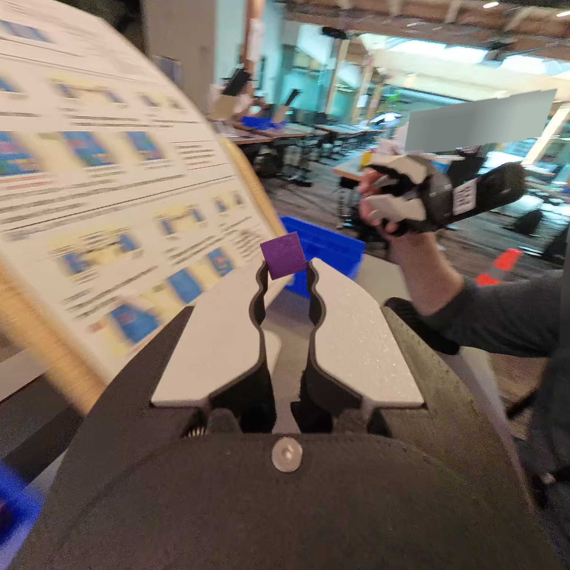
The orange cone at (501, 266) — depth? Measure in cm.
136.5
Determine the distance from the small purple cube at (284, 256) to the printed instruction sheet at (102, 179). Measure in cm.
19.6
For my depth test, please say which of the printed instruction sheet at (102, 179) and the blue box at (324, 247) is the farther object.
blue box
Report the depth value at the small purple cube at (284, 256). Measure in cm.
12.8
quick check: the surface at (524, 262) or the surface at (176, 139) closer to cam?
surface at (176, 139)
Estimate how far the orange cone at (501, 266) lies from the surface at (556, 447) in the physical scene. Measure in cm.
135.9
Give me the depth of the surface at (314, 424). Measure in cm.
36.4
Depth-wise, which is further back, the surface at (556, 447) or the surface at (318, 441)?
surface at (556, 447)
